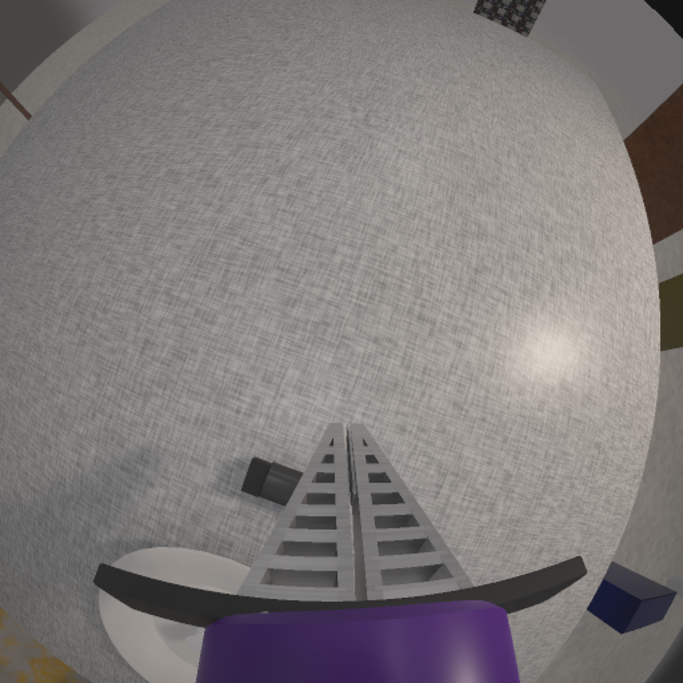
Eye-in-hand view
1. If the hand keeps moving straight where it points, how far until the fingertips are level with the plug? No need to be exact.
2 centimeters.
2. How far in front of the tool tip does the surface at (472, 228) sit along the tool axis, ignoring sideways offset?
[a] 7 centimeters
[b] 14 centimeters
b
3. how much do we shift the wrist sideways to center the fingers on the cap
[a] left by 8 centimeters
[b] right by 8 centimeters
a
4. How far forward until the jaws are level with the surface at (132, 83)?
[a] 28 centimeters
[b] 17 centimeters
a
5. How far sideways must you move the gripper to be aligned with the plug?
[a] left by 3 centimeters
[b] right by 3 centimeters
a
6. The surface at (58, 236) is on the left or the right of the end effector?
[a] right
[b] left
b
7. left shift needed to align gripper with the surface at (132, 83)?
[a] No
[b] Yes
b
